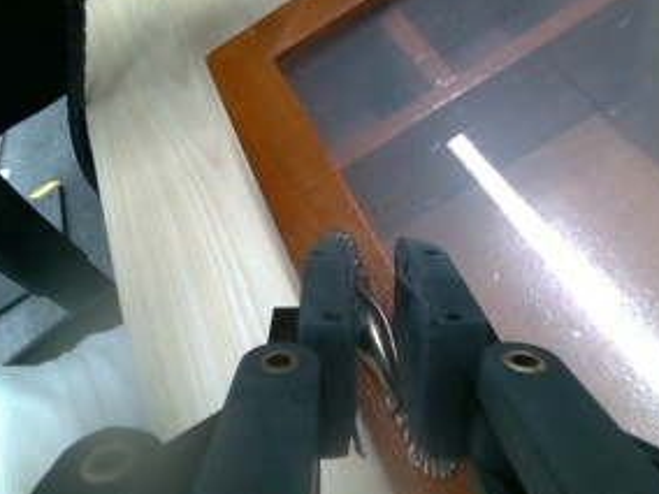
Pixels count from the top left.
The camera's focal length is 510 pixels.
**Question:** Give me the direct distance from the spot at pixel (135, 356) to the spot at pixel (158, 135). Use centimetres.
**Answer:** 12.8 centimetres

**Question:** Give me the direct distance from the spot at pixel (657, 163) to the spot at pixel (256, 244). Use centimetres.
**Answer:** 15.3 centimetres

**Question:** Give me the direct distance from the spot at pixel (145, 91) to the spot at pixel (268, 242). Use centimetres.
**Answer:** 15.4 centimetres

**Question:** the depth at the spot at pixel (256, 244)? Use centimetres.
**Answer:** 22.4 centimetres

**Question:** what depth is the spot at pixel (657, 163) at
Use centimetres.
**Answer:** 15.9 centimetres

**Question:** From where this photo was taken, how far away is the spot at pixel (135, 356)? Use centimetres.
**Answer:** 22.4 centimetres

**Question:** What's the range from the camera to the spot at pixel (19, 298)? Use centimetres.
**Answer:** 147.5 centimetres

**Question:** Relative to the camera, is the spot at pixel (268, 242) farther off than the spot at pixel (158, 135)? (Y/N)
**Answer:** N

